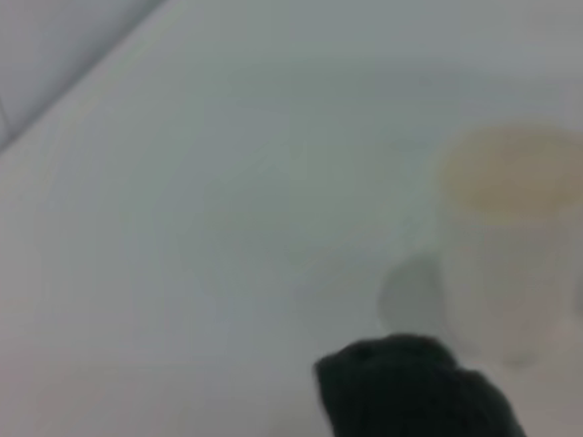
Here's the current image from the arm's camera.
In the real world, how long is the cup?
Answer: About 10.3 centimeters.
